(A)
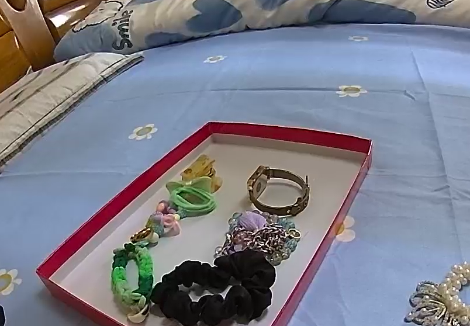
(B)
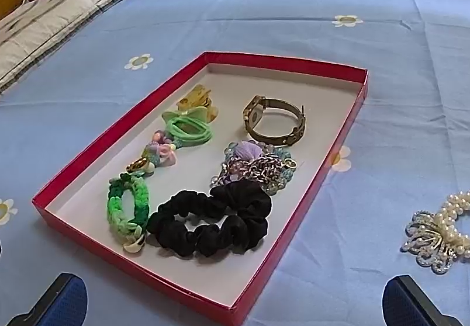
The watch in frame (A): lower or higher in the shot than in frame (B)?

lower

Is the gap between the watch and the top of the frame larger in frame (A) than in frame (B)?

yes

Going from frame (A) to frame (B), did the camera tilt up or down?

down

